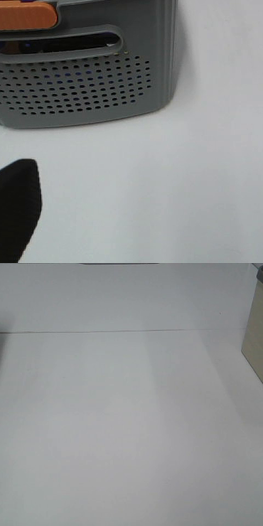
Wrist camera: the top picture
Determine the vertical component, in the gripper camera image, of the orange grip at pixel (6,15)'s offset from the gripper's pointing line. Answer in inches.
Roughly 1.2 inches up.
Looking at the gripper, is the orange grip at pixel (6,15) off to its left or its right?
I'd say left.
Tell me how much farther the gripper must advance to line up with the orange grip at pixel (6,15). Answer in inches.
The orange grip at pixel (6,15) is 6.9 inches ahead.
